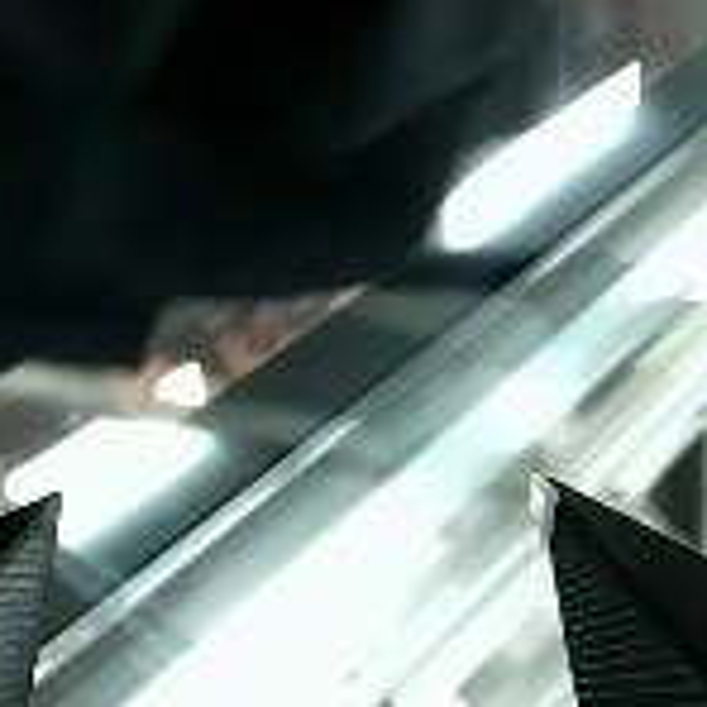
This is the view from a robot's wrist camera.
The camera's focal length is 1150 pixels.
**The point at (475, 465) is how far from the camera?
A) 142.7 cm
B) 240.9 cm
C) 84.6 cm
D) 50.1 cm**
D)

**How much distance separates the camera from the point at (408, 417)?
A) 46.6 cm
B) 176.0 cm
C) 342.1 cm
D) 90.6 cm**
A)

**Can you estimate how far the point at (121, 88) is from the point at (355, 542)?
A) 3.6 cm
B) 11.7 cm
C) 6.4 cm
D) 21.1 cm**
D)

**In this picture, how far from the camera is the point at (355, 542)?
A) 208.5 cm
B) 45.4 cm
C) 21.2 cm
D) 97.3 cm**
B)

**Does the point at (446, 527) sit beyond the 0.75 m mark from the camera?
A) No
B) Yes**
A)

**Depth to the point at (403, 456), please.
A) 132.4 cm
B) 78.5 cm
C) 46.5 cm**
C)

